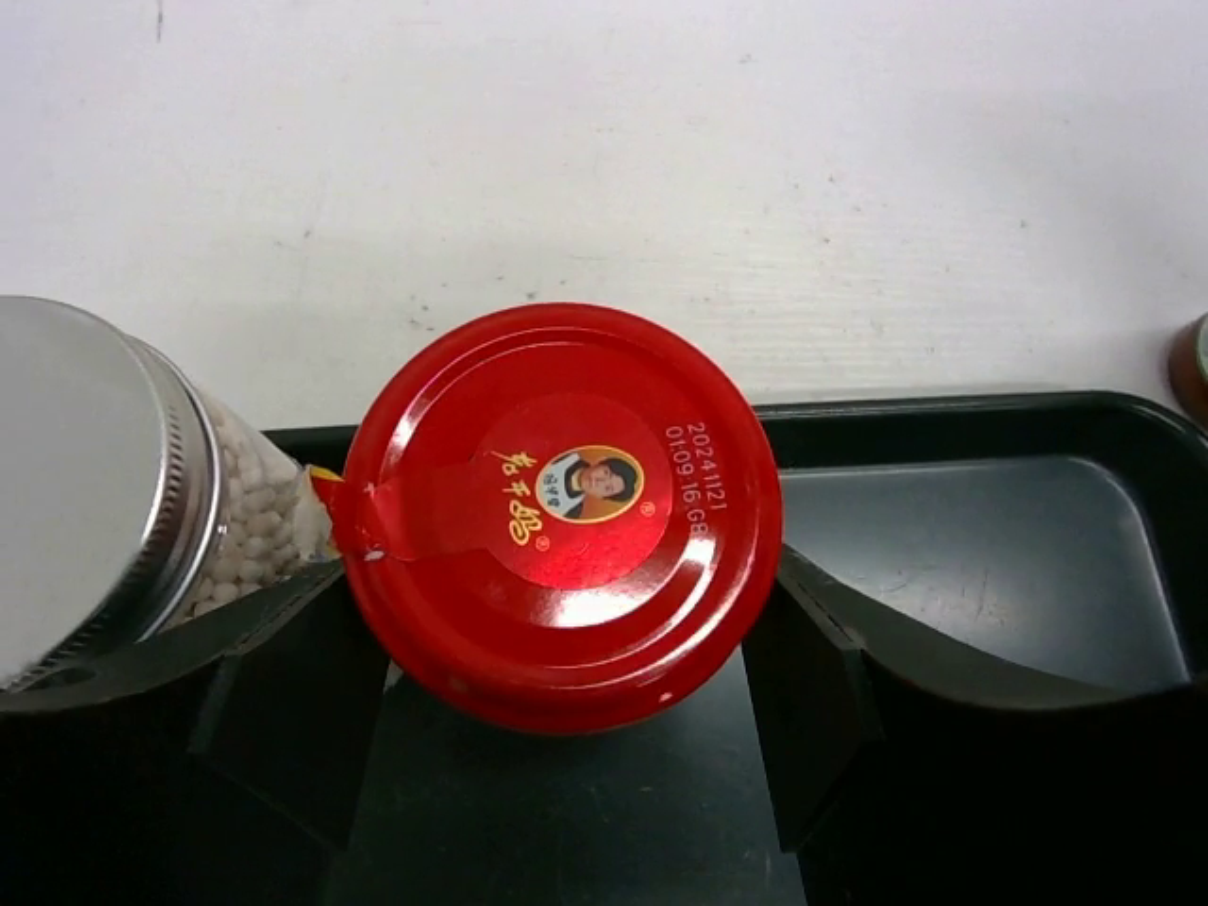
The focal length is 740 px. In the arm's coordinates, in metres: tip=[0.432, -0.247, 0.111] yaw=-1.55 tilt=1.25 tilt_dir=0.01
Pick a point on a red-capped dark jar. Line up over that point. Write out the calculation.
Red-capped dark jar: pixel (559, 508)
Going straight down, the gripper lands at: (566, 545)
Offset right in the picture ≈ -0.002 m
Offset up in the picture ≈ -0.006 m, after correcting for the viewing angle (in raw pixels, the point is above the landing spot)
Picture right, in the arm's axes = (cos(yaw), sin(yaw)) = (cos(-1.55), sin(-1.55)) = (0.021, -1.000)
Picture up, in the arm's axes = (-sin(yaw), cos(yaw)) = (1.000, 0.021)
Move = offset right × picture right + offset up × picture up = -0.002 × (0.021, -1.000) + (-0.006) × (1.000, 0.021) = (-0.006, 0.002) m
Target = tip + move = (0.432, -0.247) + (-0.006, 0.002) = (0.426, -0.245) m
Length of the move = √((-0.006)² + 0.002²) = 0.006 m
Lined up already (within 0.02 m)? 0.006 < 0.02, so yes
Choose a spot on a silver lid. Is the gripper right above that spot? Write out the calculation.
Silver lid: pixel (110, 489)
Going straight down, the gripper lands at: (566, 545)
Offset right in the picture ≈ -0.060 m
Offset up in the picture ≈ -0.008 m, after correcting for the viewing angle (in raw pixels, the point is above the landing spot)
Picture right, in the arm's axes = (cos(yaw), sin(yaw)) = (cos(-1.55), sin(-1.55)) = (0.021, -1.000)
Picture up, in the arm's axes = (-sin(yaw), cos(yaw)) = (1.000, 0.021)
Move = offset right × picture right + offset up × picture up = -0.060 × (0.021, -1.000) + (-0.008) × (1.000, 0.021) = (-0.009, 0.060) m
Target = tip + move = (0.432, -0.247) + (-0.009, 0.060) = (0.423, -0.187) m
Length of the move = √((-0.009)² + 0.060²) = 0.061 m
Lined up (within 0.02 m)? 0.061 ≥ 0.02, so no
